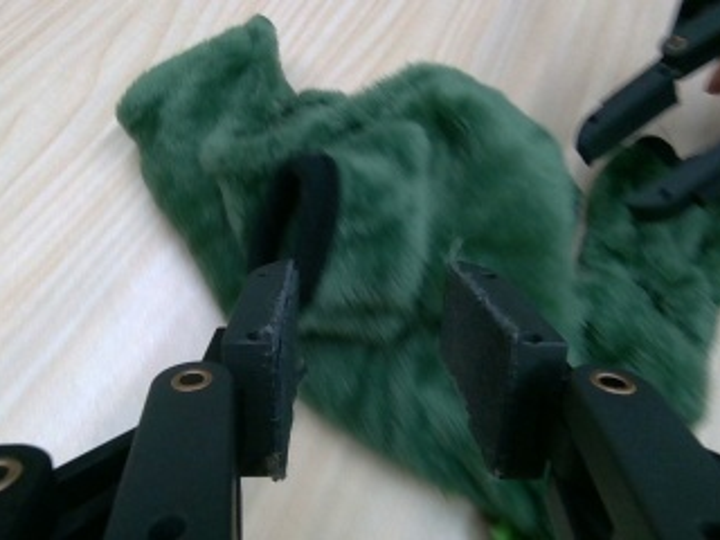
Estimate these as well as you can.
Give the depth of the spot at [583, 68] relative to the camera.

27.7 cm, roughly.

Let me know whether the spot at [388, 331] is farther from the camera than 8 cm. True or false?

True.

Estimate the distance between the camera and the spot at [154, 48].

The camera is 23.5 cm from the spot at [154, 48].

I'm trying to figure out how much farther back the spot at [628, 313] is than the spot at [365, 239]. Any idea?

Close to 3.1 cm.

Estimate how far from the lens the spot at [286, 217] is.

Around 16.3 cm.

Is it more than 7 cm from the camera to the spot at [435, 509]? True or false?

True.

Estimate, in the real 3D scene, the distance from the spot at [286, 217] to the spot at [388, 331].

roughly 5.1 cm

